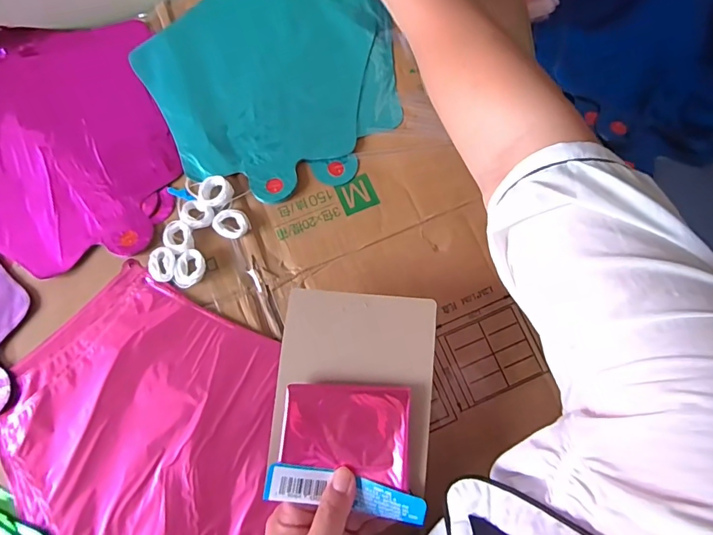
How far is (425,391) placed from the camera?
12.88 inches

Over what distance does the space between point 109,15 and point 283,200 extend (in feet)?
1.086

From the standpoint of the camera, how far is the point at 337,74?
44.6 centimetres

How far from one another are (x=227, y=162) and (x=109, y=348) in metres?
0.193

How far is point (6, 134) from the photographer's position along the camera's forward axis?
436 millimetres

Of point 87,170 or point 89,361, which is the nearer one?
point 89,361

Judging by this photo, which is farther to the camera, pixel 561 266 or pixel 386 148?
pixel 386 148

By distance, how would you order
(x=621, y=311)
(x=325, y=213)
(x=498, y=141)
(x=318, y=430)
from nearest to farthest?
(x=621, y=311)
(x=498, y=141)
(x=318, y=430)
(x=325, y=213)

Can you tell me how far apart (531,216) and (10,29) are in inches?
20.83

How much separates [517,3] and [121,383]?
0.520m

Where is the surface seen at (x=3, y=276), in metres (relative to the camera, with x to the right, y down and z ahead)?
(-0.314, 0.008, 0.397)

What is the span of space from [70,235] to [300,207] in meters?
0.209

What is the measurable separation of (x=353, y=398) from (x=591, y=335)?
165 millimetres

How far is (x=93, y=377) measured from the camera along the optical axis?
1.231 feet

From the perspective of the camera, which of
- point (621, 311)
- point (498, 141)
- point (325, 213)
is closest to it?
point (621, 311)

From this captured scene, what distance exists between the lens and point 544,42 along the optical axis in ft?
1.479

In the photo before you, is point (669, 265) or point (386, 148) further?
point (386, 148)

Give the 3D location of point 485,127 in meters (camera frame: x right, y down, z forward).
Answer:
(0.086, -0.094, 0.298)

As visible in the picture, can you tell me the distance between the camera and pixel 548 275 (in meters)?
0.252

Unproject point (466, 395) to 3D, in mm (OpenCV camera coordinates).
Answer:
(94, 108, 380)

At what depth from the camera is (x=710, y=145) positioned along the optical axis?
42.5cm

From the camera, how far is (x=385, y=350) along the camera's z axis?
33.6 cm

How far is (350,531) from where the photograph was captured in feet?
1.105
